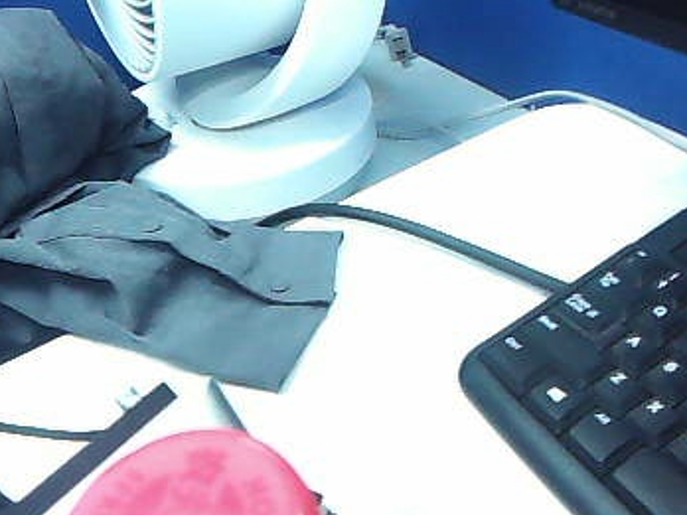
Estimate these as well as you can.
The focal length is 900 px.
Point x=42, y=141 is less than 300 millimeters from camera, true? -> No.
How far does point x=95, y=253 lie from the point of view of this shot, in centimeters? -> ~44.9 centimeters.
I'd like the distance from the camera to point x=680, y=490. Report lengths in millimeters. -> ~342 millimeters.
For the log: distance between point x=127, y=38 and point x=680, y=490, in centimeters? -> ~41.7 centimeters.
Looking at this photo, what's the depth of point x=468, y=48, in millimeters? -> ~727 millimeters.
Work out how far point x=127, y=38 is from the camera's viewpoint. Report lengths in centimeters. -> ~57.3 centimeters.
